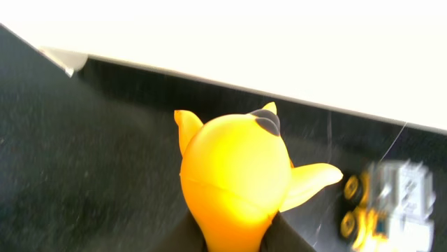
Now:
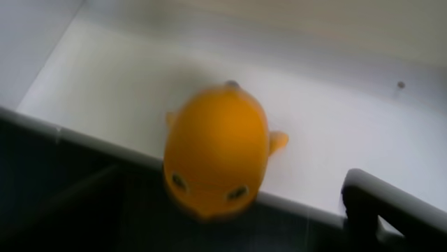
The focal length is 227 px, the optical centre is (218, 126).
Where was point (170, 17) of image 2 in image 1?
out of view
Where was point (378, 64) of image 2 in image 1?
out of view
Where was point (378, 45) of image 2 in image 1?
out of view
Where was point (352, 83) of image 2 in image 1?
out of view
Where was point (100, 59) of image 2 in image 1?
out of view
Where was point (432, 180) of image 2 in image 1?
out of view
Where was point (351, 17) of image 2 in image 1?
out of view
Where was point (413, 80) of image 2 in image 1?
out of view
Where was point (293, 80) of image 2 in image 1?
out of view
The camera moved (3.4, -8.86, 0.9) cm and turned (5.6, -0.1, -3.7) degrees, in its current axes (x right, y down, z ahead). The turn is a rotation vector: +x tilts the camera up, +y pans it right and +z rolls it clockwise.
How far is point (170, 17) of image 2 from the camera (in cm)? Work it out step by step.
In image 1: out of view, so can't triangulate
Depth by eye ≈ 31.6 cm
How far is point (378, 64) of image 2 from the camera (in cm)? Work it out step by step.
In image 1: out of view, so can't triangulate
Depth by eye ≈ 28.0 cm
